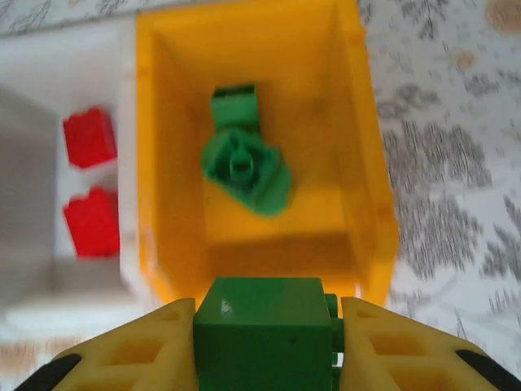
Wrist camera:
Quick check: width of the small green plastic lego brick @ (248, 169)? In metres, please. Tell me briefly.
0.034 m or so.
What's the biggest dimension of the small green plastic lego brick @ (248, 169)? In metres, please. Tell me briefly.
Estimated 0.058 m.
Could you estimate how far the white bin @ (60, 72) is from the camera? In metres, please. Answer in a sentence.
It's about 0.202 m away.
